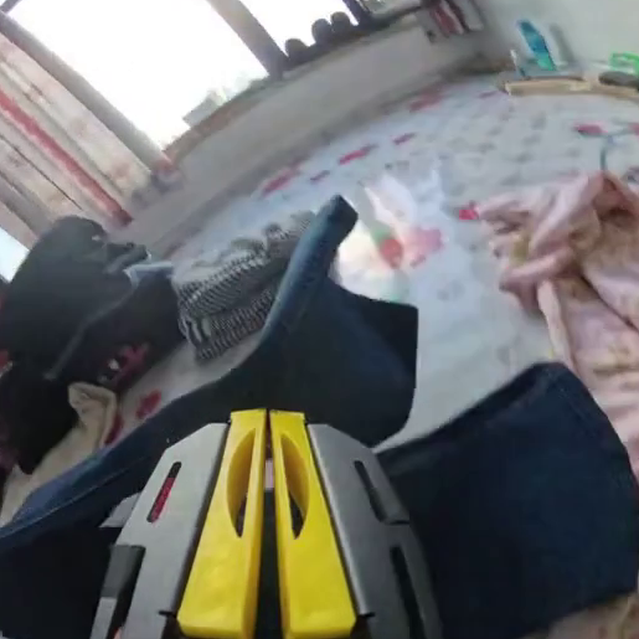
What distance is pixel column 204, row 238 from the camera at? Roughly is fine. 146 centimeters.
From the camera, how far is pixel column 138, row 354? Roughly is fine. 81 centimeters.
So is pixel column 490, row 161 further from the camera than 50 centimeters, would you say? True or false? True.
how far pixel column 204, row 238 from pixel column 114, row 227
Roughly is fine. 67 centimeters.
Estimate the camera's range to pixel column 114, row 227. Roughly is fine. 170 centimeters.
